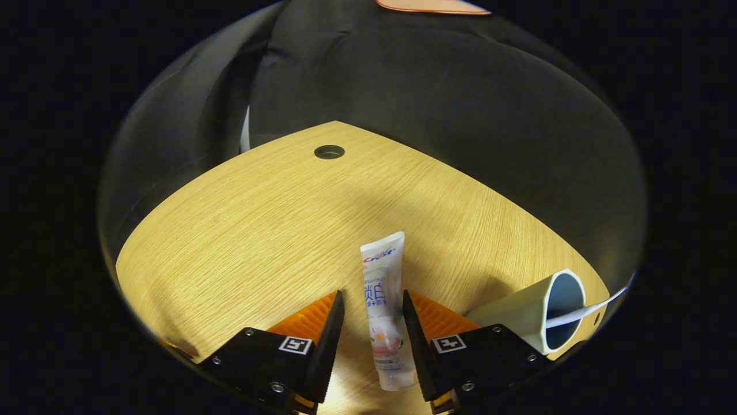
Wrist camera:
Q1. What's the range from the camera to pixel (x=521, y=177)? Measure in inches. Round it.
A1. 9 in

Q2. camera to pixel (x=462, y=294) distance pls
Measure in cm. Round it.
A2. 15 cm

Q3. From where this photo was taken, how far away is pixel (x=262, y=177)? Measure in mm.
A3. 218 mm

